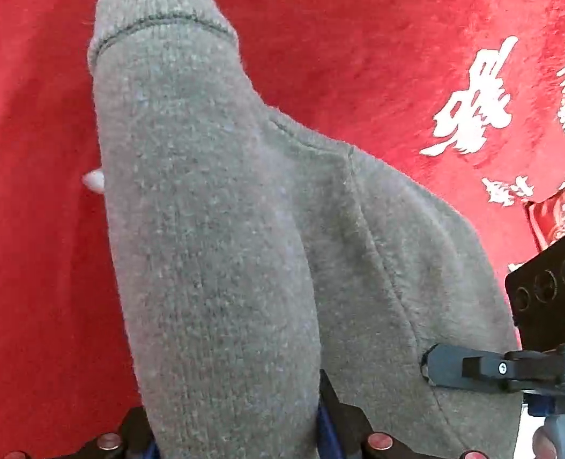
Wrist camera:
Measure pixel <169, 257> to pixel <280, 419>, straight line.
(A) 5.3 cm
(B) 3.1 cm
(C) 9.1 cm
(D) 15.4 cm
(A)
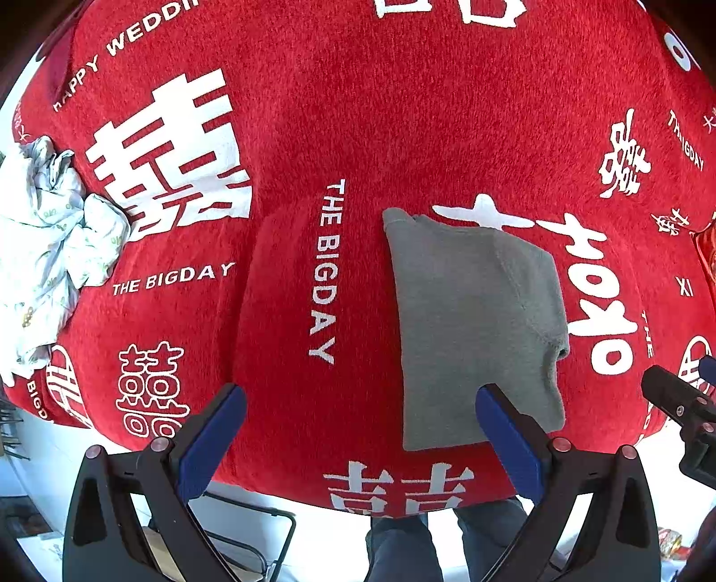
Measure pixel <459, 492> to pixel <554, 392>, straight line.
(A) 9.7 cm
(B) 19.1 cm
(B)
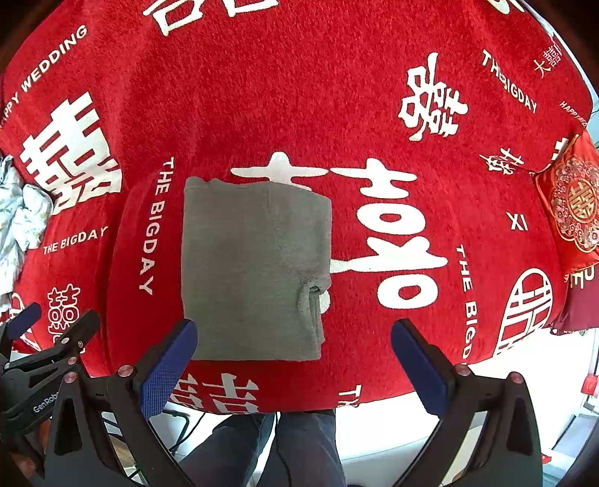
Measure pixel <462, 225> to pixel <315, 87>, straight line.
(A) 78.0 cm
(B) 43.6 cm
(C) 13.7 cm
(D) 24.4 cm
(B)
